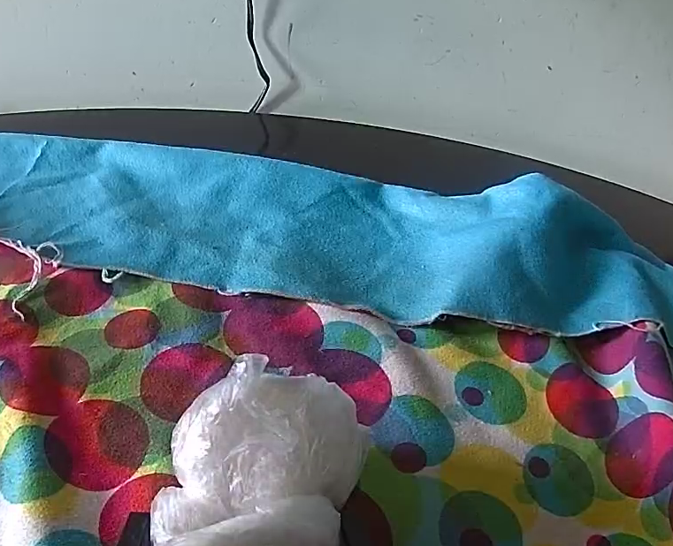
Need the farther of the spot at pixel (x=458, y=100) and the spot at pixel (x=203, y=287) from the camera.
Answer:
spot at pixel (x=458, y=100)
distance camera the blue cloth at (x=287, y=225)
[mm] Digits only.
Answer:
217
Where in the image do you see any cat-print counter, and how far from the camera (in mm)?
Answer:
Not found
